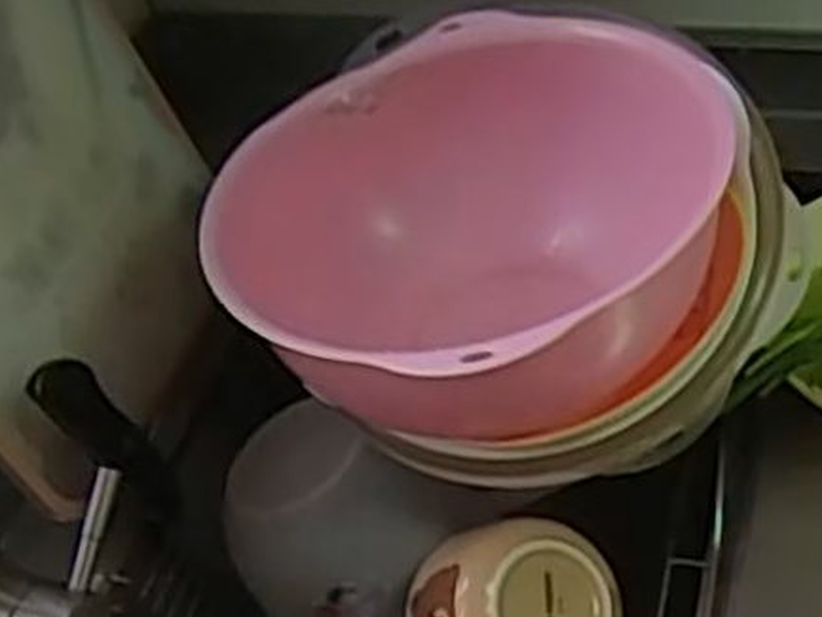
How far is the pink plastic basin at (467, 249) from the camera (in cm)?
63.8
